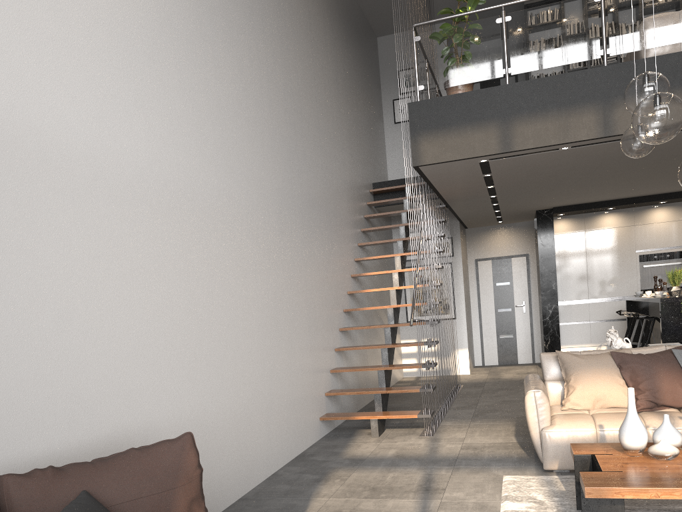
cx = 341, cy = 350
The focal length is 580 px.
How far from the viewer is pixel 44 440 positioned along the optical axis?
264cm

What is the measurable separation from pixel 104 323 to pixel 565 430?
10.4 feet

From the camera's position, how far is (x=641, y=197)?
888 centimetres

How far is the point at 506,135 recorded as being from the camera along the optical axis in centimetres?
535

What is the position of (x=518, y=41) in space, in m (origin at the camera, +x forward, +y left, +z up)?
(5.32, -1.62, 2.83)

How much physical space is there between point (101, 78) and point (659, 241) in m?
8.82

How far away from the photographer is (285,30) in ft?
19.3

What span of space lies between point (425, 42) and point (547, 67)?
45.7 inches

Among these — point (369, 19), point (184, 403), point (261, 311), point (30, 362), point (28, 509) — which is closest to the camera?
point (28, 509)

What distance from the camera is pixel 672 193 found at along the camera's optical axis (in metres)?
8.76

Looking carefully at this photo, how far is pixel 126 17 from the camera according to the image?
11.2 feet

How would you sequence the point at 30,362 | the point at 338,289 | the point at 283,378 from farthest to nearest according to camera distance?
1. the point at 338,289
2. the point at 283,378
3. the point at 30,362

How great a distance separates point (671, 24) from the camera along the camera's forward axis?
4963 mm

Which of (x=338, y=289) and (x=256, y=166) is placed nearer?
(x=256, y=166)

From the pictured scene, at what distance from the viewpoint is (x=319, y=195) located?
659 cm

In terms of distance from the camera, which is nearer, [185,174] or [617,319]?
[185,174]

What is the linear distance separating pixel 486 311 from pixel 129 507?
9783 mm

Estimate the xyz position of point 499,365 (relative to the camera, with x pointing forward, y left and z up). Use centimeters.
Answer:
(1108, -302, -28)

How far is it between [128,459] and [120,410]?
38.0 inches

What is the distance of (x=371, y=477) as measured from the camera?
4.61 meters

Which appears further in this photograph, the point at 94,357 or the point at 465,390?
the point at 465,390

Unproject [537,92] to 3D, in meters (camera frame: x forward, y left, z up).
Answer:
(5.24, -1.76, 2.32)

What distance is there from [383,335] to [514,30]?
4.81 meters
